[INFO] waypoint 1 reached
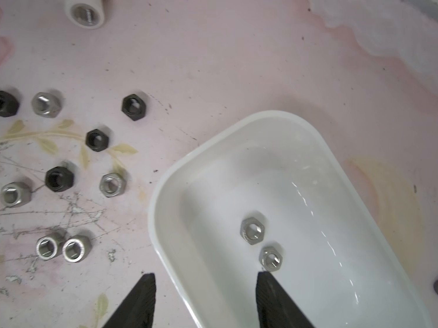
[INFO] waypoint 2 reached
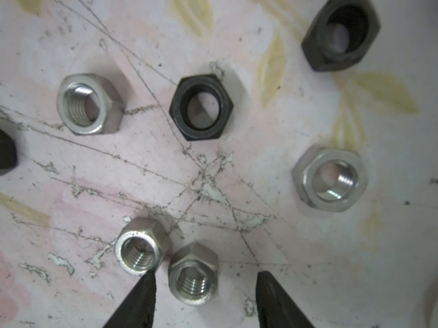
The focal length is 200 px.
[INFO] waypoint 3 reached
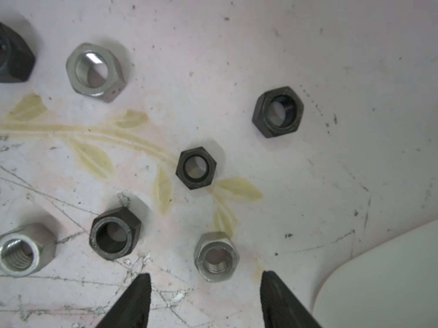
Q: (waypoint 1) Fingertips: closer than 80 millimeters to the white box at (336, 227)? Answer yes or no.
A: No.
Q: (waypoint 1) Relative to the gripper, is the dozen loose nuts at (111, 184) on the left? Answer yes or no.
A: Yes.
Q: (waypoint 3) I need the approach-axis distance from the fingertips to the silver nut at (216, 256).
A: 25 millimeters.
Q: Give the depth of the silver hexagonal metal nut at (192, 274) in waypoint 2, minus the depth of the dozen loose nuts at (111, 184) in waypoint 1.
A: -127 millimeters.
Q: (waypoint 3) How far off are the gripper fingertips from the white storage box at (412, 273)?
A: 144 millimeters.
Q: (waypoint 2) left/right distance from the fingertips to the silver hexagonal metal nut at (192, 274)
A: Left: 6 millimeters.
